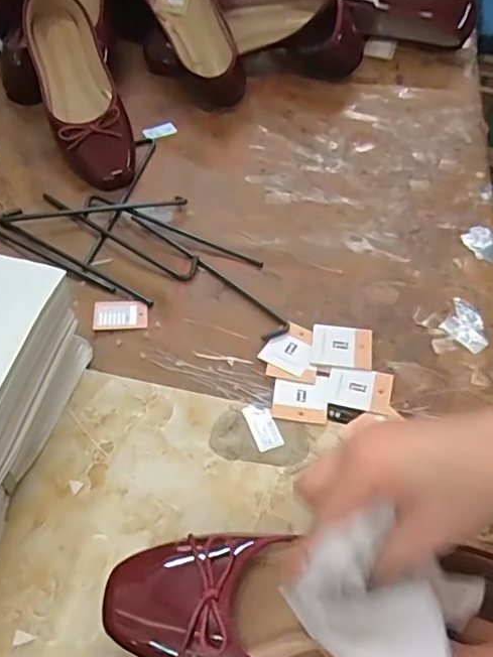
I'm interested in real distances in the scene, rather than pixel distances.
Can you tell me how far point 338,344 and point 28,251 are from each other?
1.074 feet

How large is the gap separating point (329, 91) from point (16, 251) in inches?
18.14

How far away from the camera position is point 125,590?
1.148 ft

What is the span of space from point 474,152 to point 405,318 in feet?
0.93

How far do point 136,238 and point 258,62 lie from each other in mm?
354

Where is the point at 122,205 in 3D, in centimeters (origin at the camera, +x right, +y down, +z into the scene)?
(-13.4, -13.3, 61.4)

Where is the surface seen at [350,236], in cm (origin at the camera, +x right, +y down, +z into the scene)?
(11.0, -9.8, 61.2)

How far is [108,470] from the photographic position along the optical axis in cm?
42.3

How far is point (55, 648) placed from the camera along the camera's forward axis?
1.156 feet

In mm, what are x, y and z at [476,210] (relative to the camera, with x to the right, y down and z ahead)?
(251, -129, 632)

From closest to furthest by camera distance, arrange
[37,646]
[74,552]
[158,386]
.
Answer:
1. [37,646]
2. [74,552]
3. [158,386]

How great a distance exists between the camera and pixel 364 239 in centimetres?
60.8

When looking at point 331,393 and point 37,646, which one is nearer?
point 37,646

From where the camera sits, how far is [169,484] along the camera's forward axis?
416 mm

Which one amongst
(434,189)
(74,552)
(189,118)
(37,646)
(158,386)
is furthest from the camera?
(189,118)

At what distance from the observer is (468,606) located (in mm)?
307

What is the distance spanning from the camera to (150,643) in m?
0.33

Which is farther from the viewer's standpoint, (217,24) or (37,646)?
(217,24)

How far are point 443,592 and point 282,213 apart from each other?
42.4 cm

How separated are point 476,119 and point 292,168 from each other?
248mm

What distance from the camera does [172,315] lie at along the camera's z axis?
0.53 metres

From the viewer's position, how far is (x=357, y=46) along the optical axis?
776 mm

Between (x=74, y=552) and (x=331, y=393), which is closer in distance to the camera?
(x=74, y=552)
